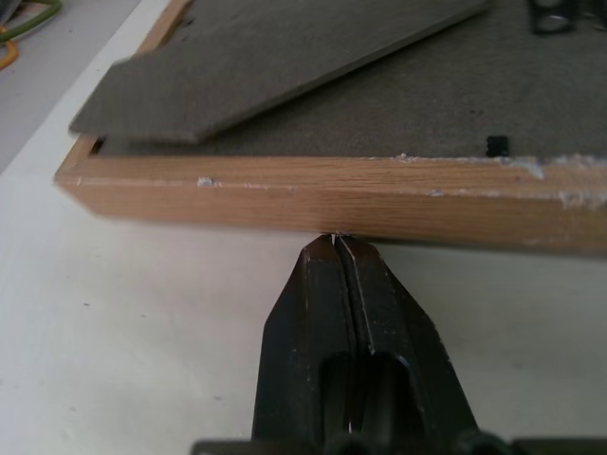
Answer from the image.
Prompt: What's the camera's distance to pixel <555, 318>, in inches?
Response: 3.1 inches

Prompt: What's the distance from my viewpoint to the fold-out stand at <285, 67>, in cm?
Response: 10.5 centimeters

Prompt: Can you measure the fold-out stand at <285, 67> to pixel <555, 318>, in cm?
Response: 9.1 centimeters

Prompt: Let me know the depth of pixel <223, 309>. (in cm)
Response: 10.2 centimeters

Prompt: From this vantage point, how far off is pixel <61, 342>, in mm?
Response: 115 millimeters

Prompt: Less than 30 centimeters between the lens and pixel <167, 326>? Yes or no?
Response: yes

